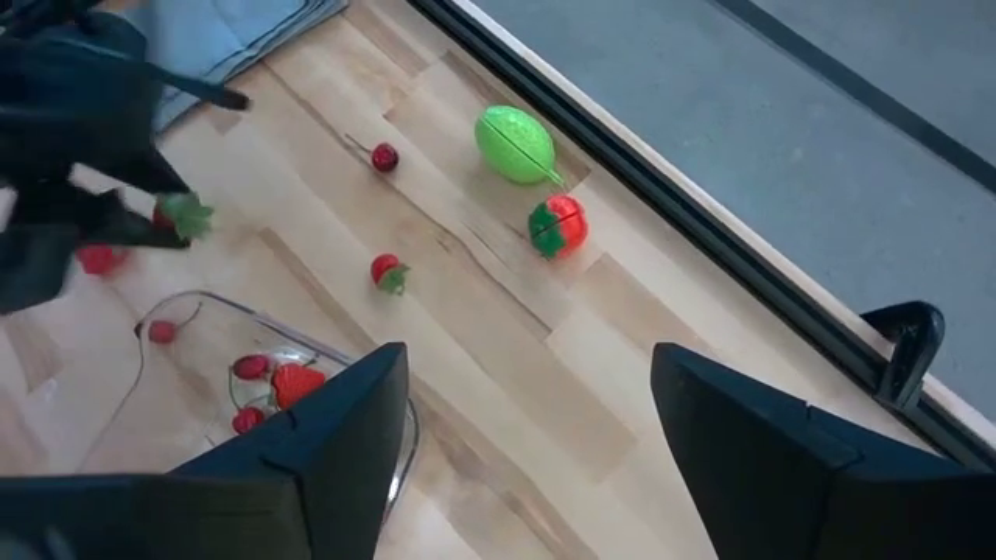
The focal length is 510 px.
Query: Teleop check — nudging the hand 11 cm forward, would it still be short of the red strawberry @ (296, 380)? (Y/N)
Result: Y
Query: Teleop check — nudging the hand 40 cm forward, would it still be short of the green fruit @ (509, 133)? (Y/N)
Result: N
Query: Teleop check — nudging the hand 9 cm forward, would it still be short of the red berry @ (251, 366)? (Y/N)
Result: Y
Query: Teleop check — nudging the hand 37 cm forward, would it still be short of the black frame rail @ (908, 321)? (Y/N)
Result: N
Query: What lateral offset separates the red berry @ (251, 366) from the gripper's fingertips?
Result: 0.185 m left
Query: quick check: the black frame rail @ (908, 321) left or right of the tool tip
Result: right
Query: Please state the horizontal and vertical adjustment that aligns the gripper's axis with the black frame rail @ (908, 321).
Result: 0.280 m right, then 0.097 m down
